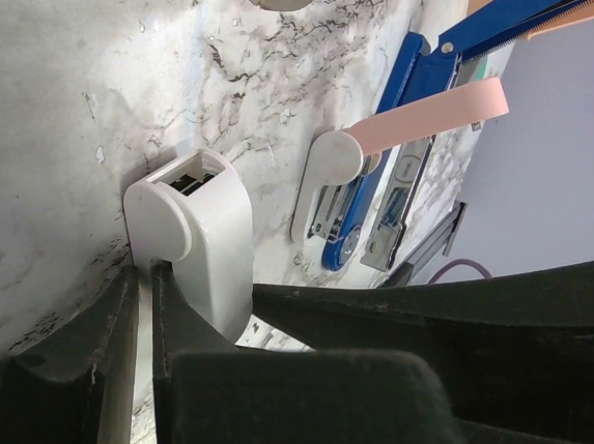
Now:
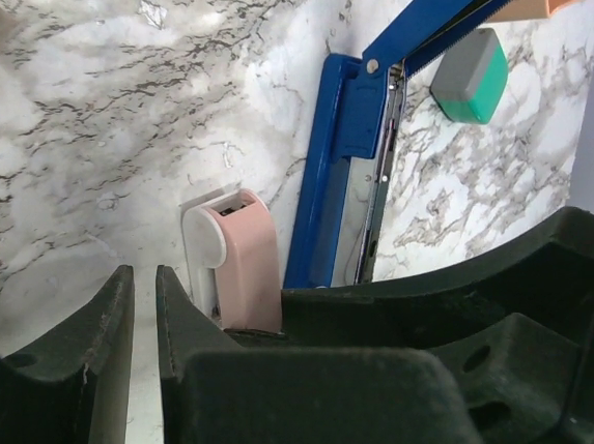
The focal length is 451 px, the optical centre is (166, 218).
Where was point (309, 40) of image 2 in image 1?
[404, 17]
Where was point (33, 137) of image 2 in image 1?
[270, 44]
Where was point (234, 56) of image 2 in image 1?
[372, 15]
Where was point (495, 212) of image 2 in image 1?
[430, 192]
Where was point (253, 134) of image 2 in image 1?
[360, 85]
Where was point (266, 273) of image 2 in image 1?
moved
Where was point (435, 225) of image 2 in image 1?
hidden
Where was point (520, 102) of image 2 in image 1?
hidden
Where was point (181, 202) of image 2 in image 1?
[315, 131]
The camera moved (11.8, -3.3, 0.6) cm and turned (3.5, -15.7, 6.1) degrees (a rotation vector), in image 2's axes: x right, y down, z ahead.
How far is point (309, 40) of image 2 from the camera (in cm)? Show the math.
Match in image 1: (404, 17)
Lens distortion: small
With the camera's turn undone = (404, 17) rotated by (-3.5, 15.7, -6.1) degrees = (555, -23)
Disparity in x = 555 - 309 = 246 px
Pixels from centre = 555 - 166 = 389 px
Depth = (focal length · move right - pixels from centre · move ahead) / disparity = (451 · 11.8 - 389 · 0.6) / 246 = (5321.8 - 233.4) / 246 = 5088.4 / 246 = 20.7 cm
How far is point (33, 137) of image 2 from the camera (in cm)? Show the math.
Match in image 1: (270, 44)
Lens distortion: small
With the camera's turn undone = (270, 44) rotated by (-3.5, 15.7, -6.1) degrees = (388, 41)
Disparity in x = 388 - 33 = 355 px
Pixels from centre = 388 - 166 = 222 px
Depth = (focal length · move right - pixels from centre · move ahead) / disparity = (451 · 11.8 - 222 · 0.6) / 355 = (5321.8 - 133.2) / 355 = 5188.6 / 355 = 14.6 cm
